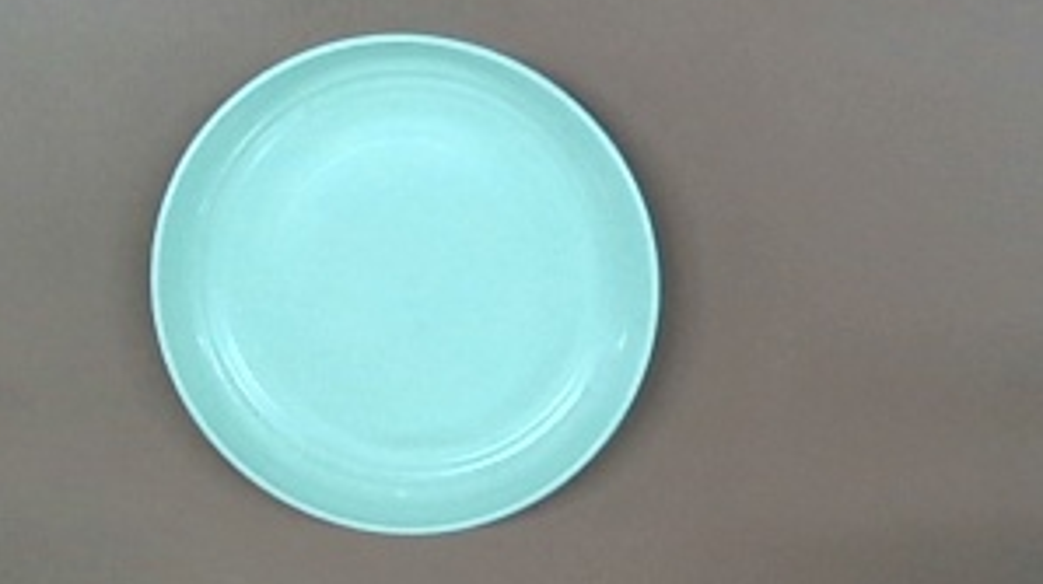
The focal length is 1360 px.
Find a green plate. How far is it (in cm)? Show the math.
Position in the image: (407, 285)
Edge pixels: (152, 285), (659, 285)
Apparent size = 659 - 152 = 507 px
Real size ≈ 19.9 cm
Distance = focal length × real size / apparent size = 1360 × 19.9 / 507 = 53.4 cm
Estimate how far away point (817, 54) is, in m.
0.534
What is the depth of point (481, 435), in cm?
55.9
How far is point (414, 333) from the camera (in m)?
0.553
